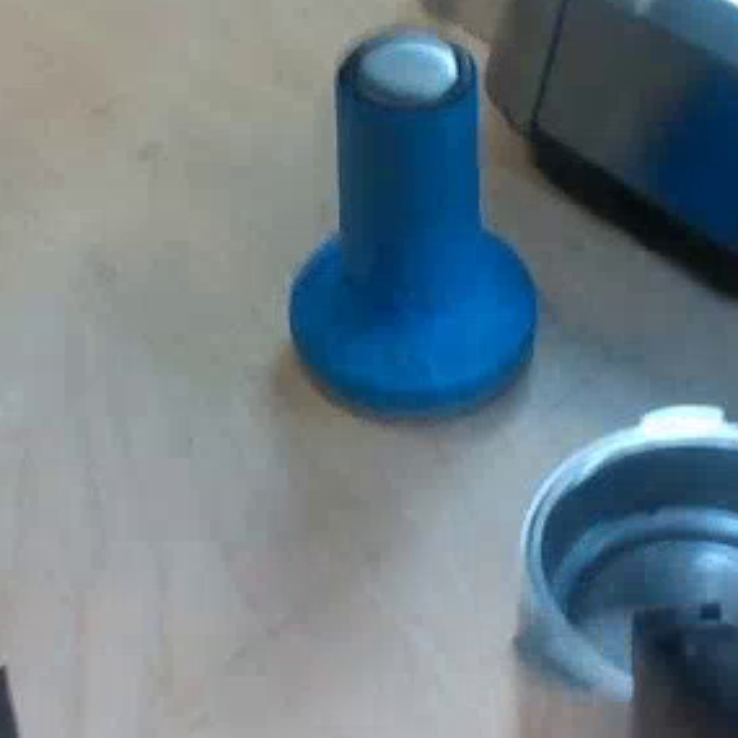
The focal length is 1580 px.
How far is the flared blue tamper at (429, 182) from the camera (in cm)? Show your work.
Actual span ≈ 7.3 cm
Opposite edges: (399, 416), (449, 39)
Apparent span = √((449 - 399)² + (416 - 39)²) = 380 px
Depth = focal length × actual span / apparent span = 1580 × 7.3 / 380 = 30.4 cm
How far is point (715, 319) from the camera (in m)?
0.325
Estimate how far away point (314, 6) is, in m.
0.410
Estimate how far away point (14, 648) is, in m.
0.286
